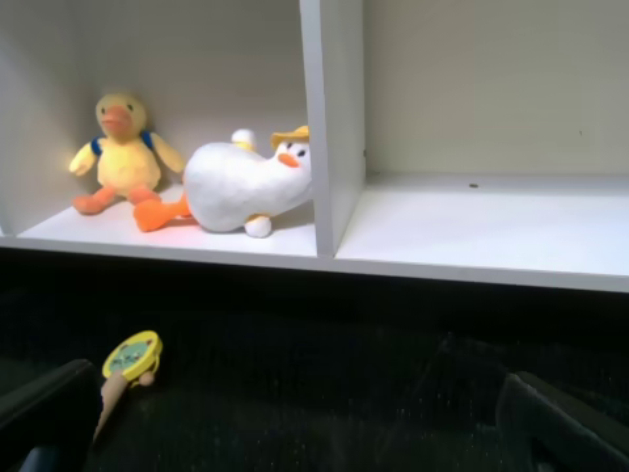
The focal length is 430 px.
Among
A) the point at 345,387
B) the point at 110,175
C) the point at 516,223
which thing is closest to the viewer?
the point at 345,387

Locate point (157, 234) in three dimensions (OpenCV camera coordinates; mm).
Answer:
(-141, -2, 382)

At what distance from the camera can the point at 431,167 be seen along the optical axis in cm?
47.3

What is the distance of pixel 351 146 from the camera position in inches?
14.97

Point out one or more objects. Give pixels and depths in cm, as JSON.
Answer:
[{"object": "rattle", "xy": [130, 361], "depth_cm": 33.2}]

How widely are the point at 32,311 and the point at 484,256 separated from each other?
445mm

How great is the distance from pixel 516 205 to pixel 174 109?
0.378 metres

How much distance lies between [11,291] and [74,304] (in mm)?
99

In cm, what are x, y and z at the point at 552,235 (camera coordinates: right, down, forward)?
(18.3, 0.0, 33.3)

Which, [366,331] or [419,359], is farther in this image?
[366,331]

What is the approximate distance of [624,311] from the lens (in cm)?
37.2

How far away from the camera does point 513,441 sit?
0.094 m

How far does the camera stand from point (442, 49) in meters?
0.419

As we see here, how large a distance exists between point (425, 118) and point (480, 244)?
179 mm

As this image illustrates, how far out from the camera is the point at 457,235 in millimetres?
343

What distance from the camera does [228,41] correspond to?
0.448 meters

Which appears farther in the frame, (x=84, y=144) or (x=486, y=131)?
(x=84, y=144)

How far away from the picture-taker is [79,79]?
47.5 centimetres
